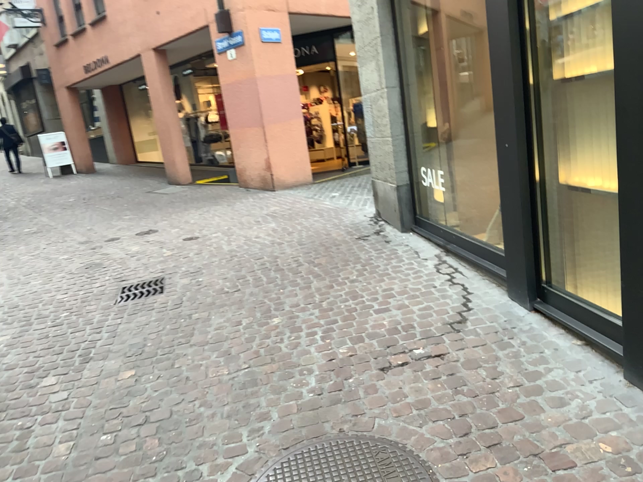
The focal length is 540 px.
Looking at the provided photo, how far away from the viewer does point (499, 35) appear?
2766 mm

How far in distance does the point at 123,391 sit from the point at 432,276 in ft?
7.15

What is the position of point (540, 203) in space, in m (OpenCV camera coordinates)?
(1.26, -0.21, 3.02)

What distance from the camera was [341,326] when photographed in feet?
10.7

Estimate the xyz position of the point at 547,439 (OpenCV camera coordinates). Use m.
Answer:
(0.87, 0.74, 2.02)

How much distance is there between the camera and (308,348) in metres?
3.04

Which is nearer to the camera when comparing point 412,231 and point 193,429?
point 193,429

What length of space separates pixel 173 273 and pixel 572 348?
3.45m

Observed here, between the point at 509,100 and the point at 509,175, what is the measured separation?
41 cm

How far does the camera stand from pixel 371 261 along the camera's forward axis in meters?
4.40

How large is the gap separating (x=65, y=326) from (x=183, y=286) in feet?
3.10

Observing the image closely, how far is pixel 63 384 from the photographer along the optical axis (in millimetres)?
3070

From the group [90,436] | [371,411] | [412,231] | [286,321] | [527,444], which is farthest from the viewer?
[412,231]

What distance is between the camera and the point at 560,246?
3.06m

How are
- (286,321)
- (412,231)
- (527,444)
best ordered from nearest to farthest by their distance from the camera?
1. (527,444)
2. (286,321)
3. (412,231)

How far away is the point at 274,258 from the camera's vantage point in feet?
16.0

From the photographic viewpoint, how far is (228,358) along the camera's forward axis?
10.1 ft

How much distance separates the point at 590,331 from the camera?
259 cm

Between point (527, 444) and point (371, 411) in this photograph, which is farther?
point (371, 411)

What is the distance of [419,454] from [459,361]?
0.70 m

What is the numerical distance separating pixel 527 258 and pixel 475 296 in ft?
1.60

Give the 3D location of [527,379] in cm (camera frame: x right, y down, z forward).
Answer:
(95, 62, 241)
